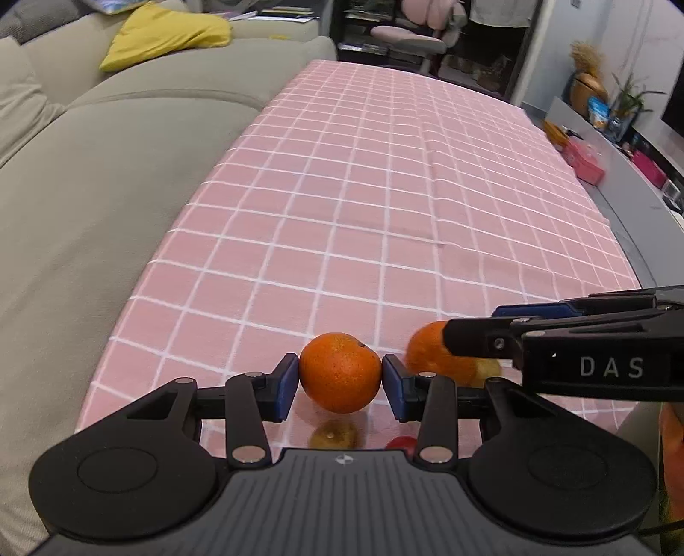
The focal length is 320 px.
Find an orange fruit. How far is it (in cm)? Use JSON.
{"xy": [340, 373], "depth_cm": 13.4}
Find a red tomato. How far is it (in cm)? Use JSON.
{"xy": [402, 441], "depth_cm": 16.3}
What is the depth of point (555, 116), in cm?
185.1
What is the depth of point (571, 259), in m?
0.319
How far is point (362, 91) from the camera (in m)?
0.554
